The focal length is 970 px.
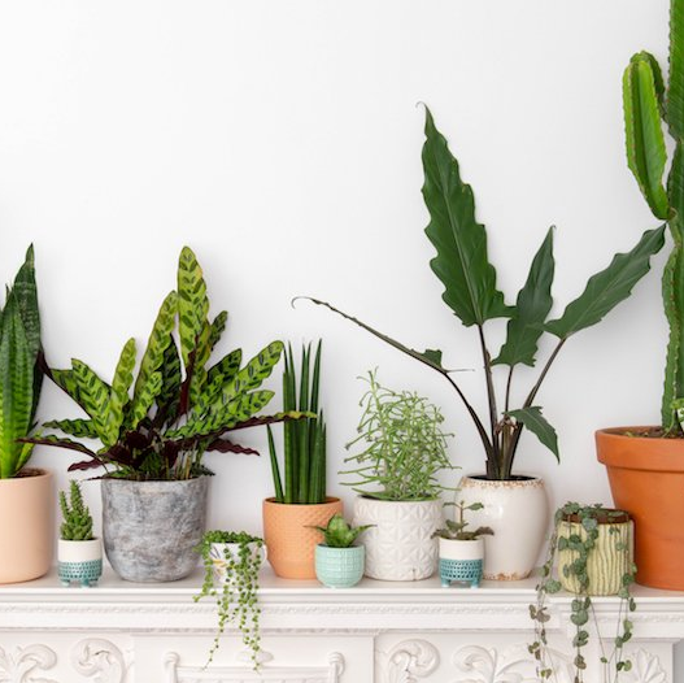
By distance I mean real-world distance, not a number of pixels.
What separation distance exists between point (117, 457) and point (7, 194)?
0.51 metres

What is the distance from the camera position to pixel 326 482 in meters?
1.68

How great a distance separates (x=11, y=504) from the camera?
1551 millimetres

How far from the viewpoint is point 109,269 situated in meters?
1.70

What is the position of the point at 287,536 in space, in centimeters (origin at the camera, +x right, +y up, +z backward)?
(-9, -32, -160)

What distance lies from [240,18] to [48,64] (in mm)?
342

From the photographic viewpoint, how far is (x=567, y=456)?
1.70m

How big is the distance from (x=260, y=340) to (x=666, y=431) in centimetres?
70

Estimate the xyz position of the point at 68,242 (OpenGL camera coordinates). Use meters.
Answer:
(-0.48, 0.17, -1.69)

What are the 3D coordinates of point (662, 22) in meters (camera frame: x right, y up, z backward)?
(0.56, 0.55, -1.70)

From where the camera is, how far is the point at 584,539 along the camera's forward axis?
152 cm

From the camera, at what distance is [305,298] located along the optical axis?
1.69 m

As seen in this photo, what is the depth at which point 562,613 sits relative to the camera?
154cm

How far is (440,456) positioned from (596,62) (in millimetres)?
734

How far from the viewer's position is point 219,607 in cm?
154

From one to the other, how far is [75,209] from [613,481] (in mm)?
1024

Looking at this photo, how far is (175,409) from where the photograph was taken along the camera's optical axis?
165cm

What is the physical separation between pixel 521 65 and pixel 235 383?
742 millimetres
